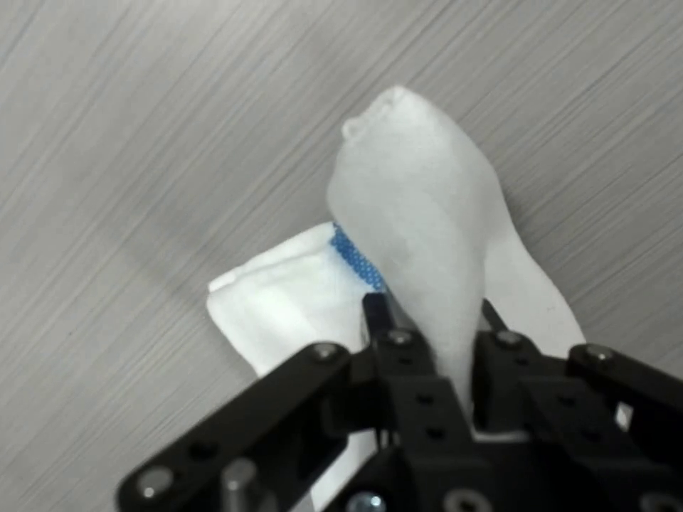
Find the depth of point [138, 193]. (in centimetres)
20.7 cm
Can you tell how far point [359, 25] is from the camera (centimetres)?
18.2 cm
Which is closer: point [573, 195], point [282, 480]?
Point [282, 480]
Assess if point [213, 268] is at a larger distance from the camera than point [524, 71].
Yes
